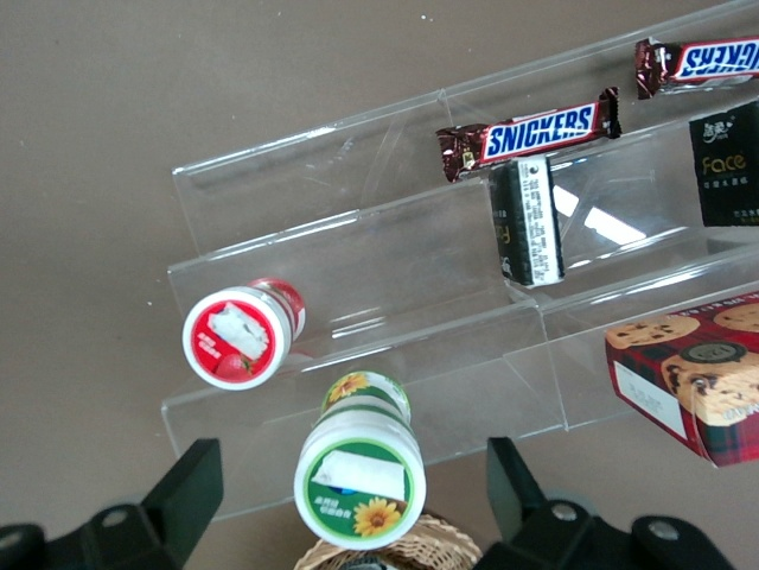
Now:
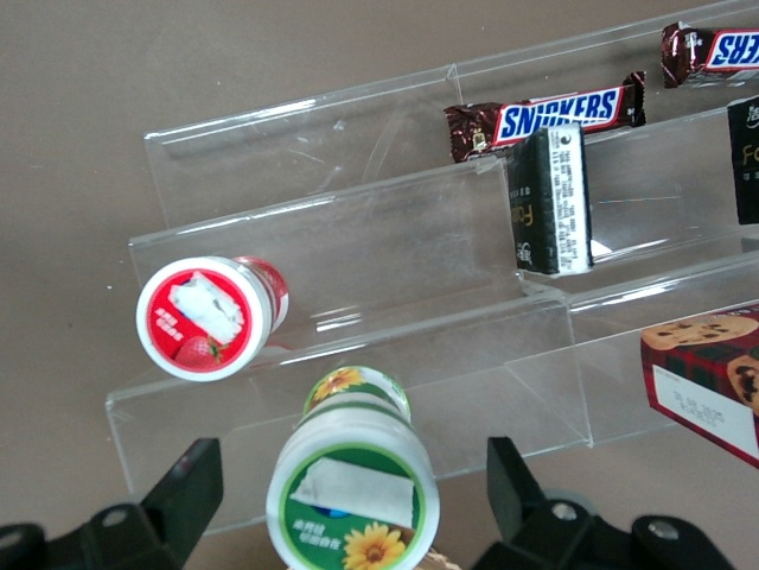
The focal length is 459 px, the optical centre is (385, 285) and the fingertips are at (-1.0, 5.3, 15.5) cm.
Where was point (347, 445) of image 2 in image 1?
[353, 440]
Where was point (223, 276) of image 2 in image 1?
[250, 304]
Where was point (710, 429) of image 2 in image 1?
[655, 414]
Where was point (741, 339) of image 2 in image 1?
[680, 339]
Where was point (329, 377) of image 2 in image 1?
[341, 381]
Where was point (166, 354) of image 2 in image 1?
[208, 369]
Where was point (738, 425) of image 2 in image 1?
[670, 412]
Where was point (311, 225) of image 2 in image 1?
[321, 247]
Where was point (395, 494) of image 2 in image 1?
[390, 476]
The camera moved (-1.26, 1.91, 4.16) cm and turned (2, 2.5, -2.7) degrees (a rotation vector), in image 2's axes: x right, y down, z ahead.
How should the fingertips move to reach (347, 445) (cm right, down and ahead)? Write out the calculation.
In image 1: (353, 440)
Lens distortion: small
Without the rotation = (353, 440) rotated by (-2, -2.5, 2.7) degrees = (324, 457)
Shift in x = 324 - 347 = -23 px
Pixels from centre = 324 - 385 = -61 px
Depth = (focal length × move right - pixels from centre × move ahead) / shift = (459 × (-1.26) - (-61) × 4.16) / (-23) = (-578.34 - (-253.76)) / (-23) = -324.58 / (-23) = 14.1 cm
Right of the camera = (x - centre x) × depth / focal length = (347 - 385) × 14.1 / 459 = -1.2 cm
Down from the camera = (y - centre y) × depth / focal length = (445 - 285) × 14.1 / 459 = 4.9 cm
From the fingertips = (right, down, depth) - fingertips = (-1.2, 4.9, 14.1) - (-1.0, 5.3, 15.5) = (-0.2, -0.4, -1.4) cm
If I closed now, would that point be between the fingertips? yes
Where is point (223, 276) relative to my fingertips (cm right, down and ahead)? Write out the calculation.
In image 1: (250, 304)
Lens distortion: small
Without the rotation = (250, 304) rotated by (-2, -2.5, 2.7) degrees = (227, 313)
Shift in y = 313 - 276 = 37 px
Pixels from centre = 313 - 285 = 28 px
Depth = (focal length × move down - pixels from centre × move ahead) / shift = (459 × 1.91 - 28 × 4.16) / 37 = (876.69 - 116.48) / 37 = 760.21 / 37 = 20.5 cm
Right of the camera = (x - centre x) × depth / focal length = (223 - 385) × 20.5 / 459 = -7.2 cm
Down from the camera = (y - centre y) × depth / focal length = (276 - 285) × 20.5 / 459 = -0.4 cm
From the fingertips = (right, down, depth) - fingertips = (-7.2, -0.4, 20.5) - (-1.0, 5.3, 15.5) = (-6.2, -5.7, 5.0) cm
If I closed now, would that point be between the fingertips? no
